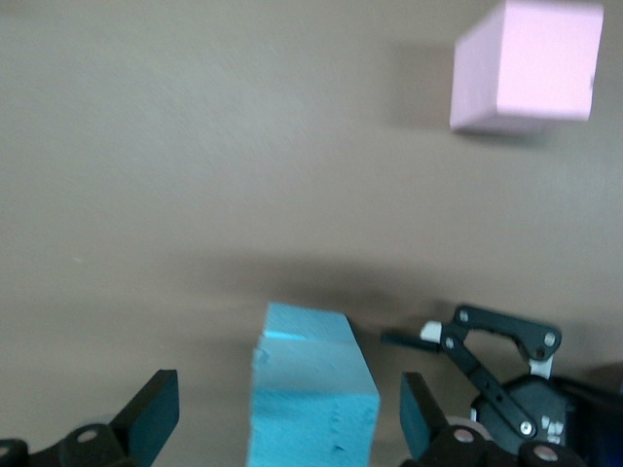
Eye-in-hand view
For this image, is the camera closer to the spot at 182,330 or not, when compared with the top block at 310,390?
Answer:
Nope.
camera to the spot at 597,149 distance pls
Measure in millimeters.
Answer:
Approximately 291 mm.
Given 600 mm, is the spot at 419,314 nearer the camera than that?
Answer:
Yep.
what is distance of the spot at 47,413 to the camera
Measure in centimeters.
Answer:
Approximately 28.2 cm.
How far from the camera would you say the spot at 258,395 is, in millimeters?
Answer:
Approximately 167 mm.
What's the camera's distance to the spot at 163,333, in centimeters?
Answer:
Approximately 28.2 cm.
